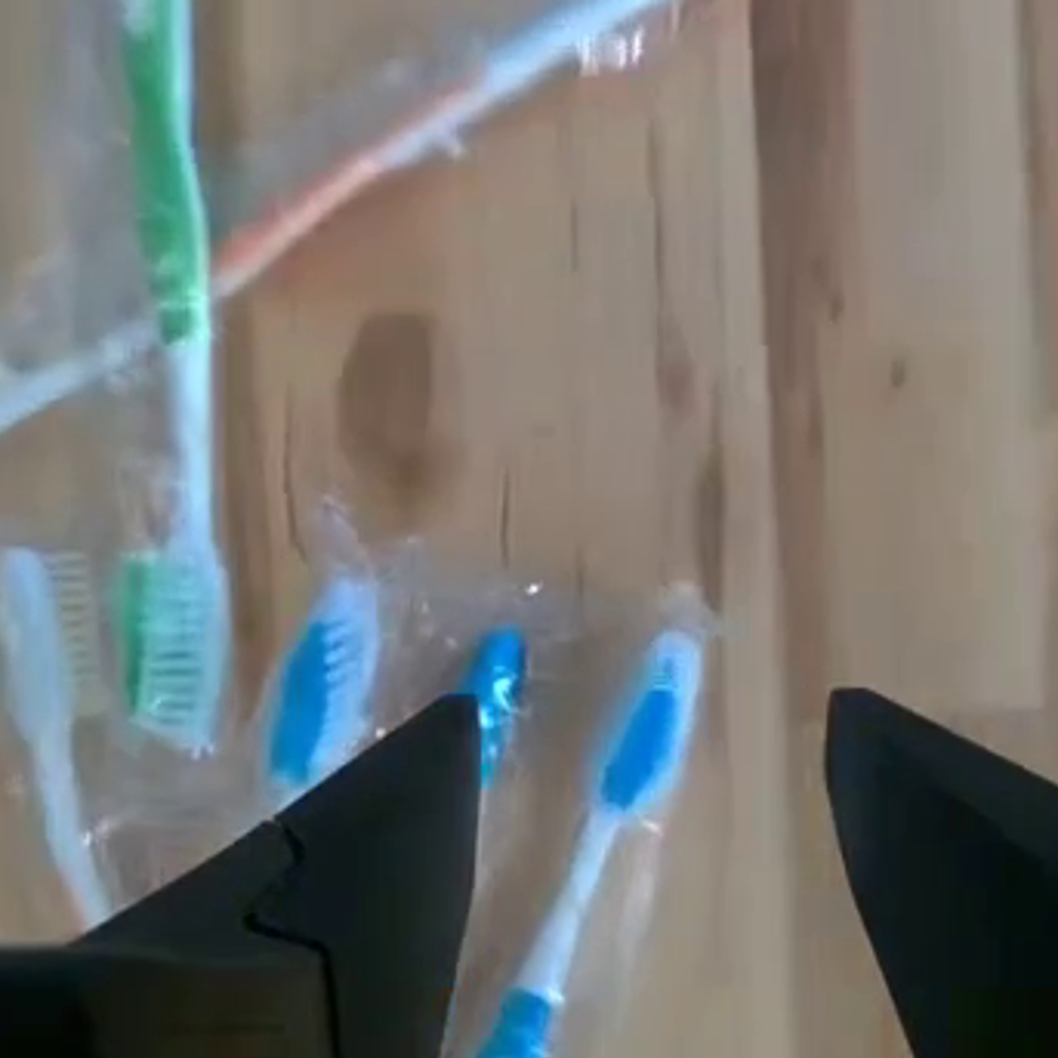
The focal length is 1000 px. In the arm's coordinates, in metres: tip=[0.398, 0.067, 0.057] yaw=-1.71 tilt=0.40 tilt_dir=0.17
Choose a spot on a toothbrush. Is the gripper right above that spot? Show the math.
Toothbrush: pixel (649, 741)
Where the gripper would land: (683, 671)
Error right in the picture ≈ -0.005 m
Error up in the picture ≈ -0.012 m
Picture right, in the arm's axes = (cos(yaw), sin(yaw)) = (cos(-1.71), sin(-1.71)) = (-0.139, -0.990)
Picture up, in the arm's axes = (-sin(yaw), cos(yaw)) = (0.990, -0.139)
Move = error right × picture right + error up × picture up = -0.005 × (-0.139, -0.990) + (-0.012) × (0.990, -0.139) = (-0.011, 0.007) m
New position = tip + move = (0.398, 0.067) + (-0.011, 0.007) = (0.387, 0.074) m
Length of the move = √((-0.011)² + 0.007²) = 0.013 m
Lined up (within 0.02 m)? 0.013 < 0.02, so yes
